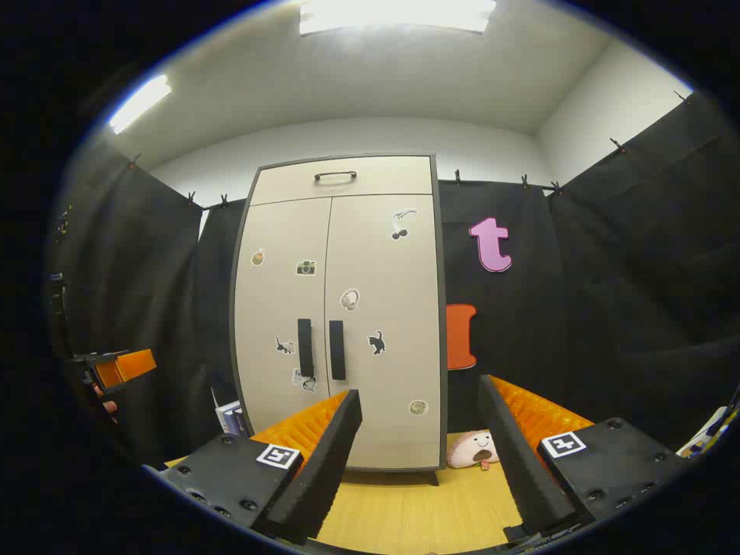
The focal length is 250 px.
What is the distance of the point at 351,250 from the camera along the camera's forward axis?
619 millimetres

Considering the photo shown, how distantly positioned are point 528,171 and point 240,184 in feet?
7.482

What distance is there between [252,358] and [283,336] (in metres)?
0.118

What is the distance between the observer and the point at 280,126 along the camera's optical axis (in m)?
1.789

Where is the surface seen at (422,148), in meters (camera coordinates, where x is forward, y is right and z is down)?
(1.617, 0.352, -1.120)

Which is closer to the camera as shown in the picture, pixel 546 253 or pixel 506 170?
pixel 546 253

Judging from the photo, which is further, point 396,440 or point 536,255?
point 536,255

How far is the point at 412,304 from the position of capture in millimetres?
571

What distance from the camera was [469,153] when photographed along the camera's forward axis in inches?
62.70

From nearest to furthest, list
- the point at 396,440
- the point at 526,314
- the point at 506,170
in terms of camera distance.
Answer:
the point at 396,440, the point at 526,314, the point at 506,170

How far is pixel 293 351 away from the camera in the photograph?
587 millimetres

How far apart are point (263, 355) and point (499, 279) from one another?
863 mm

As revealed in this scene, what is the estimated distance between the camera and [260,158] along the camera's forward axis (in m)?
1.685

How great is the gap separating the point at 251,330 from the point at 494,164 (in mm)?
1964

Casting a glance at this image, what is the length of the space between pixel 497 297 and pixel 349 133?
1.789m

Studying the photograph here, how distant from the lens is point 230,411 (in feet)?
1.825

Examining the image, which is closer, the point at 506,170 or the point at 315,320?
the point at 315,320

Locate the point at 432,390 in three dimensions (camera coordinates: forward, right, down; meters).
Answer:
(0.519, 0.141, 0.306)

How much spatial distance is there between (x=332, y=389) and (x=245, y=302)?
33.6 centimetres

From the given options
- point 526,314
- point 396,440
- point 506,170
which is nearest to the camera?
point 396,440

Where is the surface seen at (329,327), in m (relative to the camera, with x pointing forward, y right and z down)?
(0.573, -0.099, 0.132)

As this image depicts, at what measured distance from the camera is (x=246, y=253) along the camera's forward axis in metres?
0.623

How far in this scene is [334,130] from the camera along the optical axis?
1721 millimetres
